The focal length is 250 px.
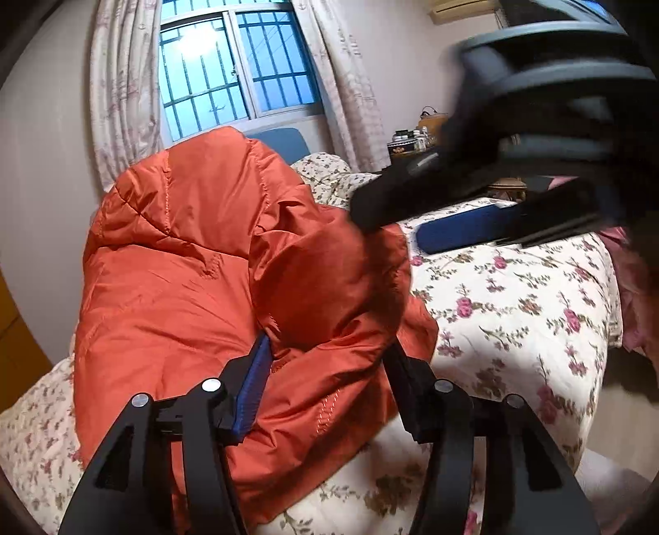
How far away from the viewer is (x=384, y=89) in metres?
1.594

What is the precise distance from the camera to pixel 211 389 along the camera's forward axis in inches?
2.76

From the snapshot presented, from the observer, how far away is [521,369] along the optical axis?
0.461 ft

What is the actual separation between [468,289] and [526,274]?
0.261 feet

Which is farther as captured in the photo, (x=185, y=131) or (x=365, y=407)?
(x=185, y=131)

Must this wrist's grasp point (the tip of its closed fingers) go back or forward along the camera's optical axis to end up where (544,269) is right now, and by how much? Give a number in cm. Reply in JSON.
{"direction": "forward", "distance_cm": 9.1}

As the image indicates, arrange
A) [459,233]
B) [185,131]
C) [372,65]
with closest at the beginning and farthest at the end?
[459,233] → [185,131] → [372,65]

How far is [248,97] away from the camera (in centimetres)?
122.3

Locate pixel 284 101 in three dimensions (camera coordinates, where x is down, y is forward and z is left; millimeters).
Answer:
(-1250, 1497, 326)

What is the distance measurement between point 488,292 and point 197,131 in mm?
1719

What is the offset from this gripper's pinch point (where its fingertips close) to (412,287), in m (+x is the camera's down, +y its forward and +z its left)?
(-0.022, 0.147, -0.093)

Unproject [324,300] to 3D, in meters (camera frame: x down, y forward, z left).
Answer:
(0.010, 0.100, 0.002)

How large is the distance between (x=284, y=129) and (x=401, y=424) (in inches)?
54.51

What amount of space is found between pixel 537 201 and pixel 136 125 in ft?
4.584

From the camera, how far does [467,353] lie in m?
0.174

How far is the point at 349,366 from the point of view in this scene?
0.301ft

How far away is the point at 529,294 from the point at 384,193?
22.6 centimetres

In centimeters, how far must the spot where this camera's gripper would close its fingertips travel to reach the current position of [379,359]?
3.6

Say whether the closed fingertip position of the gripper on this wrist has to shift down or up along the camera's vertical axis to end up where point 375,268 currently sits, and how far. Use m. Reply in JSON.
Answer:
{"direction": "up", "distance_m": 0.037}

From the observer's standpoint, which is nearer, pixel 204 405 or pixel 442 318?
pixel 204 405

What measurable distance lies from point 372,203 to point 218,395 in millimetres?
81

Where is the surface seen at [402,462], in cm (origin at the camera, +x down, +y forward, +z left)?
(11.1, 11.7, -4.3)

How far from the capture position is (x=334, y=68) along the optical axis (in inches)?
45.71

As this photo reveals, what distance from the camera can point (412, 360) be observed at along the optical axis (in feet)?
0.295

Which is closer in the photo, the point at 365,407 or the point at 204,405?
the point at 204,405

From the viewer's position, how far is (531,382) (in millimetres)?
127

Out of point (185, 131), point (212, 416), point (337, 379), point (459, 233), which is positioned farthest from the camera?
point (185, 131)
